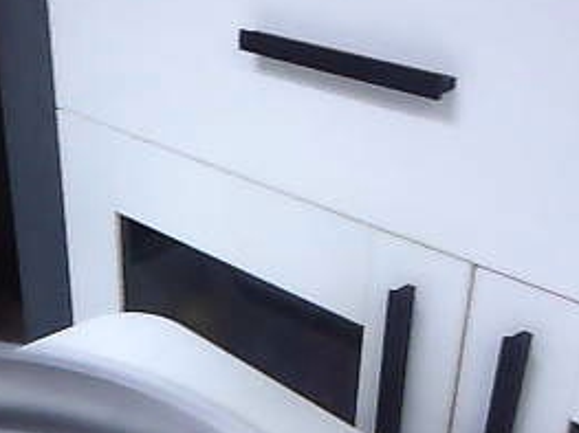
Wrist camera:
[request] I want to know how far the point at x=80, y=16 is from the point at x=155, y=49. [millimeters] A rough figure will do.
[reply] 88
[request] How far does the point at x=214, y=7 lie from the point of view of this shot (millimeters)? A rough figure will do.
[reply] 677
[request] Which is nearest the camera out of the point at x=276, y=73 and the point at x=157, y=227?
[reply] point at x=276, y=73
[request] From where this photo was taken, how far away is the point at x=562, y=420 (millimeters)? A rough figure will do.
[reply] 582
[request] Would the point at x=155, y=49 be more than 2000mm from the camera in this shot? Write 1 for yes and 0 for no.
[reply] 0
